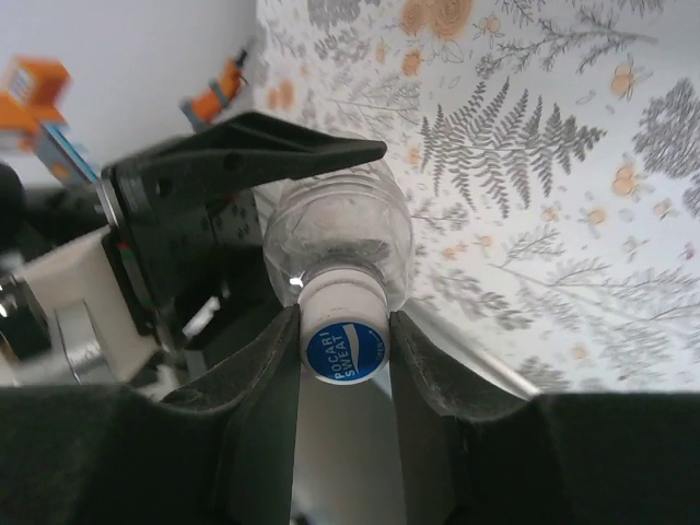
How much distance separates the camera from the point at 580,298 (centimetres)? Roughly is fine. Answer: 29 centimetres.
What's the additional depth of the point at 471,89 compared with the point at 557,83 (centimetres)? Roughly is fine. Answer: 5 centimetres.
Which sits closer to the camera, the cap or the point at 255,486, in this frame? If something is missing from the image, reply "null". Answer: The point at 255,486.
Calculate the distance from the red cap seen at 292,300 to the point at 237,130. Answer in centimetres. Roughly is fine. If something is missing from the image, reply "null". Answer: null
